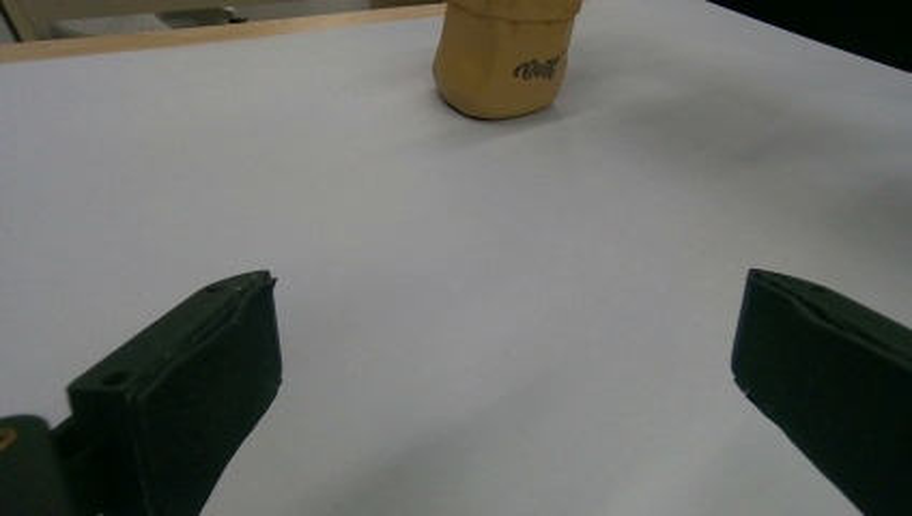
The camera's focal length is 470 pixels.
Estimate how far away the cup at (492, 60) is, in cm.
28.7
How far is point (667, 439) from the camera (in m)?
0.147
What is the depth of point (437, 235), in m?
0.208
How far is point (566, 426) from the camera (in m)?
0.147
